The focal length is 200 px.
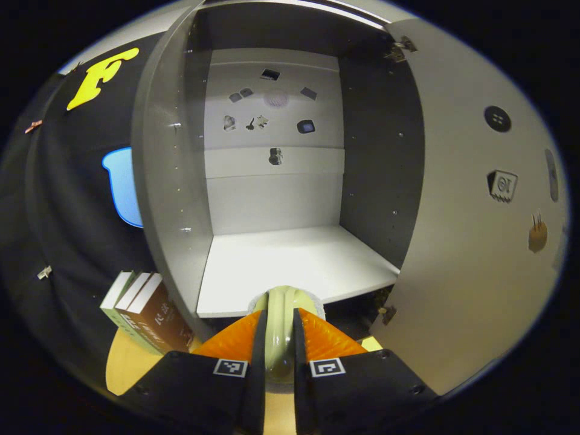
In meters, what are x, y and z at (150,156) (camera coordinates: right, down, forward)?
(-0.133, -0.068, 0.142)

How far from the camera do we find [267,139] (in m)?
0.441

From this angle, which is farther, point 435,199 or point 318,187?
point 318,187

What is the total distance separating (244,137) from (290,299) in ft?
1.391

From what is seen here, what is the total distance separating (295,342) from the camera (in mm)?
85

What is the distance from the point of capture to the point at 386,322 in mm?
307

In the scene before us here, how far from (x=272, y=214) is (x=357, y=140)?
0.308 metres

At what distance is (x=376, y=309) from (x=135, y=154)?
1.631 ft

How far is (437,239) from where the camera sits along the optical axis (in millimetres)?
220

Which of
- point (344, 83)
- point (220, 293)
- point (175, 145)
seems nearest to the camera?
point (175, 145)

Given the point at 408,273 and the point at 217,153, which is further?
the point at 217,153

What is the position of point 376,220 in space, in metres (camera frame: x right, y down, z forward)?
(0.189, 0.008, 0.395)

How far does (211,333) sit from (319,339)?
0.281 meters

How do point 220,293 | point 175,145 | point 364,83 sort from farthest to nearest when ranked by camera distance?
point 364,83 > point 220,293 > point 175,145

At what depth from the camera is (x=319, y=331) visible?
0.097 m

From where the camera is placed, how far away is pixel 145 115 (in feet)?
0.382

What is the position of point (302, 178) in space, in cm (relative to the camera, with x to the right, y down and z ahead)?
(3.3, -11.5, 49.2)

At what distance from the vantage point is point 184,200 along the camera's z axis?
9.86 inches

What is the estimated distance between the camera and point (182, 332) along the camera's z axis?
38.2 cm

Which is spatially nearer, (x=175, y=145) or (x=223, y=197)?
(x=175, y=145)

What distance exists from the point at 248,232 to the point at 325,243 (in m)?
0.202

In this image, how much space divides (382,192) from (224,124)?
401mm

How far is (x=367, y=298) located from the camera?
1.280ft
